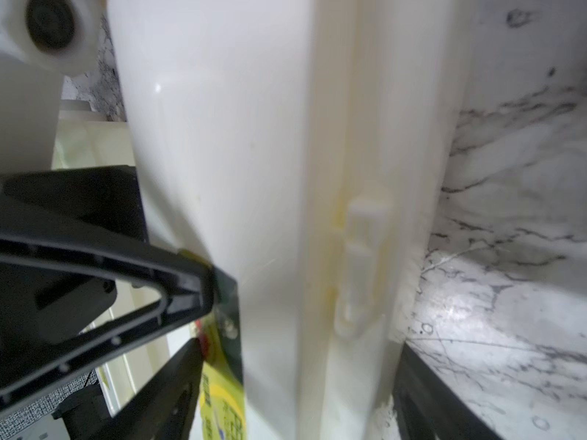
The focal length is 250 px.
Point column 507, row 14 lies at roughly 80 millimeters from the camera.
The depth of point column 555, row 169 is 83 millimeters.
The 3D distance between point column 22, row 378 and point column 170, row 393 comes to 43 millimeters.
